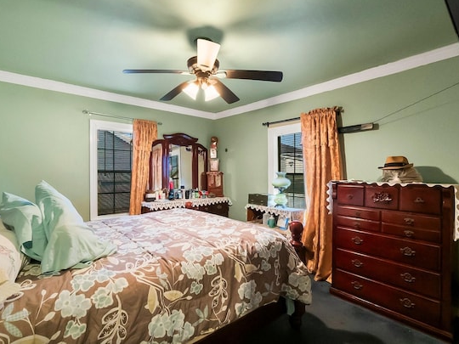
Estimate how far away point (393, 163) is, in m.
2.205
